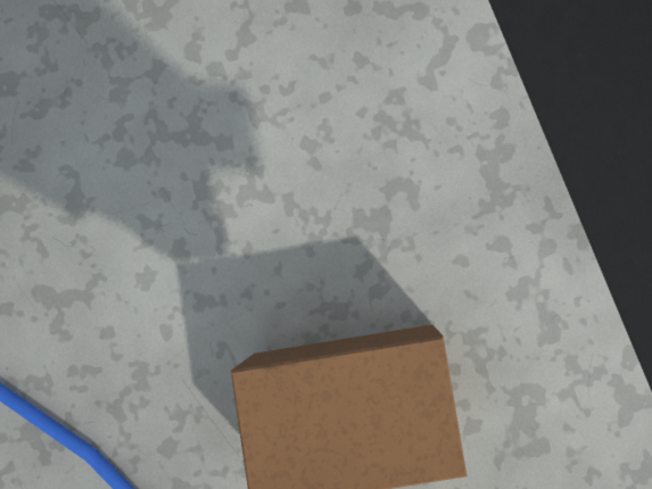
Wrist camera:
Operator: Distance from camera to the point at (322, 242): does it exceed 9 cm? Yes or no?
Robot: Yes.
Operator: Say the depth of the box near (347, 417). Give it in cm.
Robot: The camera is 16.4 cm from the box near (347, 417).
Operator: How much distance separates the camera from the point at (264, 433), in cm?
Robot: Looks like 16.7 cm.
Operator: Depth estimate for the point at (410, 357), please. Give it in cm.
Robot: It's roughly 16.3 cm from the lens.
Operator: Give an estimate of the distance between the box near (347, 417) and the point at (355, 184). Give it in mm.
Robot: They're about 84 mm apart.
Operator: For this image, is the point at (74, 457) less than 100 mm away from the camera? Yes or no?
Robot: No.
